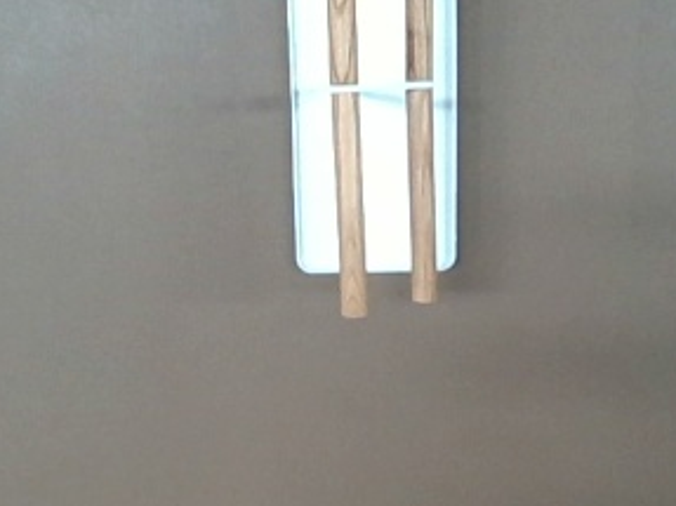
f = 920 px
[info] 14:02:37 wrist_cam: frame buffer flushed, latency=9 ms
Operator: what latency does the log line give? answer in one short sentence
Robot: the log gives a latency of 9 ms.
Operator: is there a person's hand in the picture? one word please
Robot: no
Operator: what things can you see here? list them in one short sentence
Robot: there are two wooden rods, a white tray-like holder with a thin white bar across it, and a plain brownish-grey surface.
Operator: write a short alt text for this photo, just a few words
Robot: two wooden sticks on a white holder
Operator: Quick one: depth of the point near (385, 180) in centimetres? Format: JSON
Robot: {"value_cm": 59}
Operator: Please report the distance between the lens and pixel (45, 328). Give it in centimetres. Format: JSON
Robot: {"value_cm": 63}
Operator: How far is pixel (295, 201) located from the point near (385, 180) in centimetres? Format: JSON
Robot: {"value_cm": 6}
